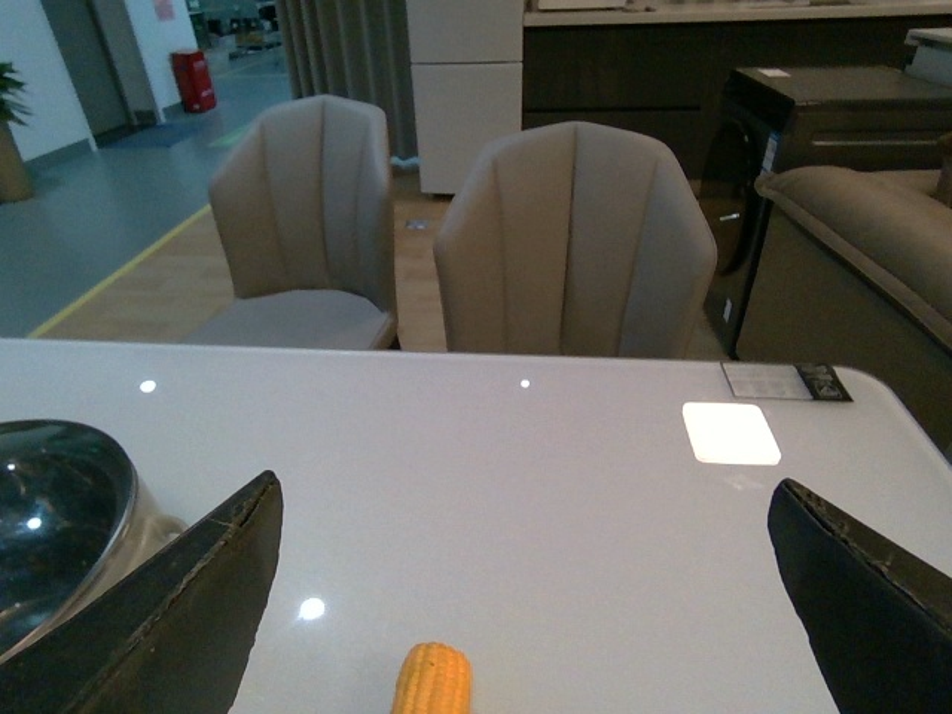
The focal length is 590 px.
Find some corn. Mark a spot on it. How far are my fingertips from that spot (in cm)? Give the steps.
Where the fingertips would meet: at (522, 497), depth: about 10.0 cm
Corn: at (435, 683), depth: about 36.1 cm
Forward = object depth - fingertip depth = 36.1 - 10.0 = 26.1 cm
Right of the fingertips: about -3.3 cm
Down from the fingertips: about 17.3 cm
Distance = sqrt(forward^2 + right^2 + down^2) = sqrt(26.1^2 + (-3.3)^2 + 17.3^2) = 31.5 cm
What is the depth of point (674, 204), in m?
0.990
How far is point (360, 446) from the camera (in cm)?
64.9
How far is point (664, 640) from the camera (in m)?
0.452
